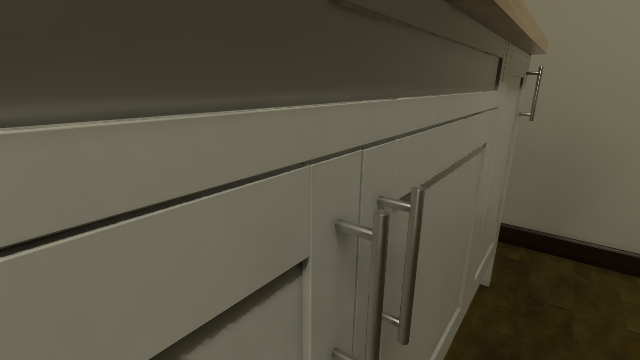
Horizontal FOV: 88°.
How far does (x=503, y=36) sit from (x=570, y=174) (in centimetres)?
111.6

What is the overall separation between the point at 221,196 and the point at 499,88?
0.75 meters

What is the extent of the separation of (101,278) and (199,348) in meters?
0.08

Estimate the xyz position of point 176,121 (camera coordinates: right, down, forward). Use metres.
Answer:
(-0.062, -0.025, 0.143)

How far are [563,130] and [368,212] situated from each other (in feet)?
5.09

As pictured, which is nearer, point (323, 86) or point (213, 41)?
point (213, 41)

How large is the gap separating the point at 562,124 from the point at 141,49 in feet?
5.73

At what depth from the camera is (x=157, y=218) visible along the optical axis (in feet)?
0.47

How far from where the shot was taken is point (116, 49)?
12.7 centimetres

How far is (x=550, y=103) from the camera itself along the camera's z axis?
1.46 metres

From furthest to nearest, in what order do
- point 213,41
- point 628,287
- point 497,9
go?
point 628,287 > point 497,9 > point 213,41

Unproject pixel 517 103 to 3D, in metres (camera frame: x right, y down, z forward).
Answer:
(0.634, -0.245, 1.064)

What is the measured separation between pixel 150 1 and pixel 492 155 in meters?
0.85

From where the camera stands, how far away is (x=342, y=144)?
0.25 meters

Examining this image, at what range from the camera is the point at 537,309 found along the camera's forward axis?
119.4 centimetres

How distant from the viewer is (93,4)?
11.8cm

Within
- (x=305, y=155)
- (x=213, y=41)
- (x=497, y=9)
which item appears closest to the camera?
(x=213, y=41)

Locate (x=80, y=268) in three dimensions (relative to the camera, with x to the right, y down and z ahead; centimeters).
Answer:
(-8.9, 3.3, 12.3)

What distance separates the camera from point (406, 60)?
0.34 metres

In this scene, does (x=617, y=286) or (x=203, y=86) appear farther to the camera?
(x=617, y=286)

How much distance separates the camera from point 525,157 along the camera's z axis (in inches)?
61.47

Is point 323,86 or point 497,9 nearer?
point 323,86

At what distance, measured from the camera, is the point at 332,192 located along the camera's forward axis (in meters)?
0.25
